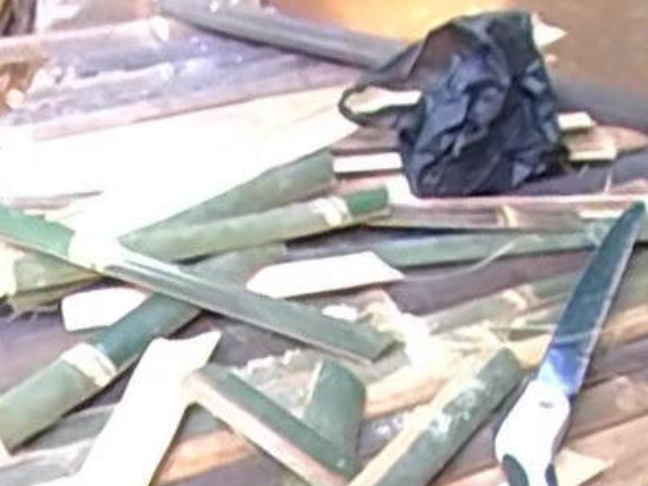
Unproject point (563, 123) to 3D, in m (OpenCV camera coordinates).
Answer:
(0.234, -0.118, 1.073)

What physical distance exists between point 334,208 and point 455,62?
19.6 cm

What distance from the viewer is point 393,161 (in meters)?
1.061

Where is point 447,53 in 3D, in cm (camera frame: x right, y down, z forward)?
(12.0, -18.5, 107.1)

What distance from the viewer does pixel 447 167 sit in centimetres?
100.3

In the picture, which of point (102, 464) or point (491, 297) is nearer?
point (102, 464)

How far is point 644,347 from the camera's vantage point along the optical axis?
0.874m

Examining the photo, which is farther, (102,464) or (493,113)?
(493,113)

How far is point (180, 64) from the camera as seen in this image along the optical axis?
1.237 metres

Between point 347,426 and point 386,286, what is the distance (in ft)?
0.537

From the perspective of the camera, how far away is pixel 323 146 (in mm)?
1090

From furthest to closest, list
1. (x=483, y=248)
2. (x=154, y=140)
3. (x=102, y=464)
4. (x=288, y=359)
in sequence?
1. (x=154, y=140)
2. (x=483, y=248)
3. (x=288, y=359)
4. (x=102, y=464)

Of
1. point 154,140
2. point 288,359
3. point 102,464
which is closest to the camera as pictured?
point 102,464

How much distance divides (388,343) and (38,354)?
0.895 ft

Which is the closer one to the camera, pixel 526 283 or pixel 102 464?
pixel 102 464

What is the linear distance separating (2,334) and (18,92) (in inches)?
75.96

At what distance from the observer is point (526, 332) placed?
2.903 ft

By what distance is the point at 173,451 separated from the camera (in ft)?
2.587

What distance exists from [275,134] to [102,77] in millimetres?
262

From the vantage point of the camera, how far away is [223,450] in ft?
2.568

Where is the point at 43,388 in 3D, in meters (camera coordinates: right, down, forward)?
(-0.201, 0.104, 0.801)

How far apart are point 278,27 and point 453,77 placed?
11.80 inches

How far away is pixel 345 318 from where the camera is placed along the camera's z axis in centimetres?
89.2
